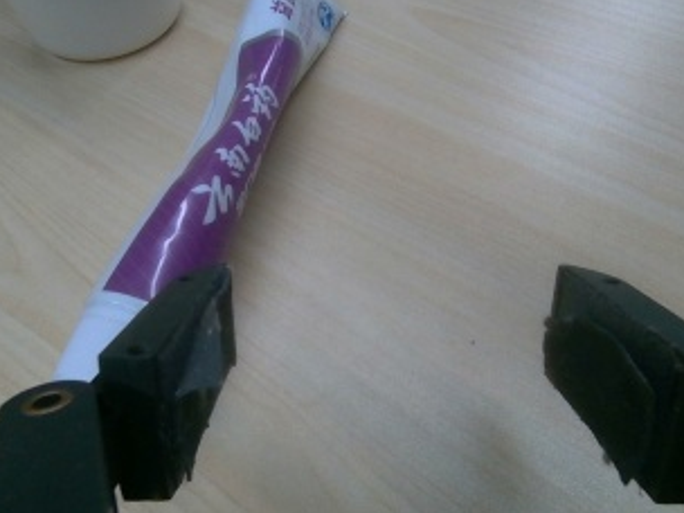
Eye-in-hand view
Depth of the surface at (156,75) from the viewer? 21.2 centimetres.
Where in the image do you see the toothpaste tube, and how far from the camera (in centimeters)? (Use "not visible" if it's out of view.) (210,205), 13.3 centimetres
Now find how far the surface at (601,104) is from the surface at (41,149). 21.9 centimetres.
